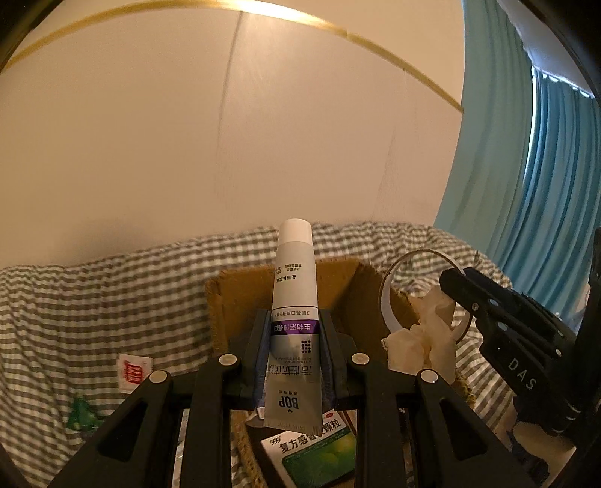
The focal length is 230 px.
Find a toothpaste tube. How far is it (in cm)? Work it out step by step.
Position in the image: (295, 312)
Endpoints: (271, 326), (319, 326)
Span in the image = 319 - 271 = 48 px
Physical span: about 2.3 cm
Distance = focal length * physical span / span in the image = 230 * 2.3 / 48 = 11.0 cm
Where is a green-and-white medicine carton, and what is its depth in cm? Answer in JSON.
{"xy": [319, 454], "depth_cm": 16.4}
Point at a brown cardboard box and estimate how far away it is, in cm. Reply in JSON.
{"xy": [240, 297], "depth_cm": 29.8}
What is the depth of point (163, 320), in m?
0.30
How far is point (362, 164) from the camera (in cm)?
47.0
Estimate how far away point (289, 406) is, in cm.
8.9
